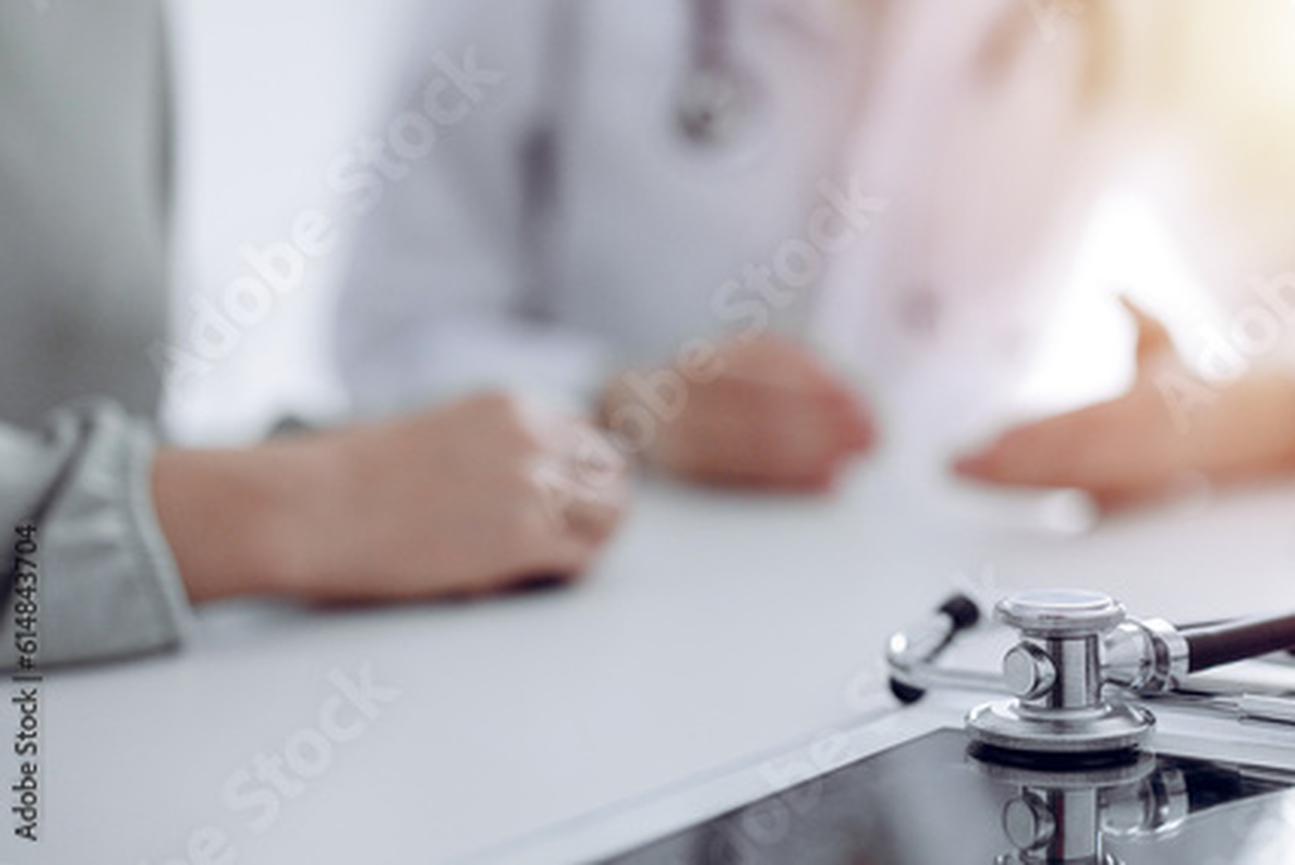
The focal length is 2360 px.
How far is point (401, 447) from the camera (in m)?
0.786
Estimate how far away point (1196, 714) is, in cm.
56.1
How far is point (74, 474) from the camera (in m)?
0.702
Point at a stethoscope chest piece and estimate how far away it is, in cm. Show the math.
Position in the image: (1056, 681)
Opposite edges: (1056, 754), (1059, 590)
Size in the image = √((1059 - 1056)² + (754 - 590)²) = 164 px
Physical size ≈ 3.8 cm
Distance = focal length × physical size / size in the image = 2360 × 3.8 / 164 = 54.7 cm
